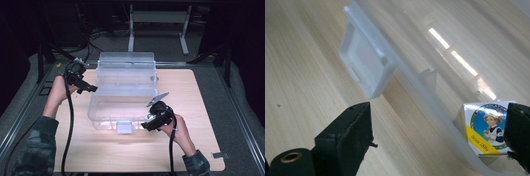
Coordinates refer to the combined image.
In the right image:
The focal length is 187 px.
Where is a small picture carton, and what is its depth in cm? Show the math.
Position in the image: (485, 130)
Edge pixels: (485, 103), (485, 155)
Apparent size = 155 − 103 = 52 px
Actual size ≈ 4.3 cm
Distance from the camera = focal length × actual size / apparent size = 187 × 4.3 / 52 = 15.5 cm
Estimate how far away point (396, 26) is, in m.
0.268
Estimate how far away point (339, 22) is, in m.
0.275
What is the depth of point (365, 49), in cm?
17.0
